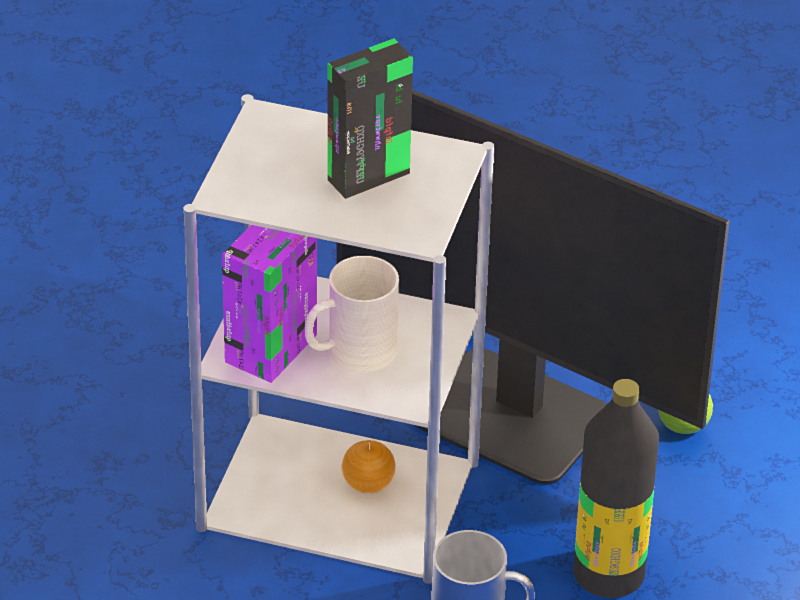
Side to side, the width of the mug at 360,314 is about 0.10m.
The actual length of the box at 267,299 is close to 0.19m.
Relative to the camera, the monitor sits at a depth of 3.78m.
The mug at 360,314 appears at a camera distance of 3.60m.
